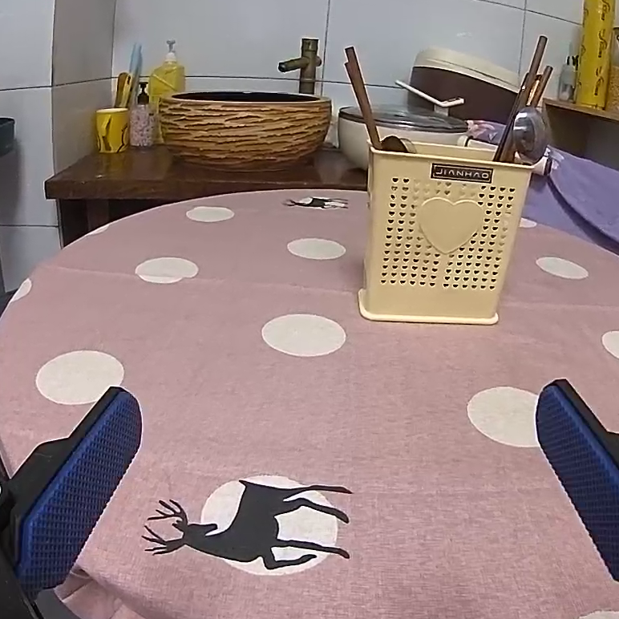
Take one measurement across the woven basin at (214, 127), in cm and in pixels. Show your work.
Physical span ~ 34.3 cm
Opposite edges: (161, 131), (326, 131)
Apparent span = 326 - 161 = 165 px
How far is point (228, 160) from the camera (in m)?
0.938
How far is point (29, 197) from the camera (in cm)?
89.8
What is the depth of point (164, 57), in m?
1.208
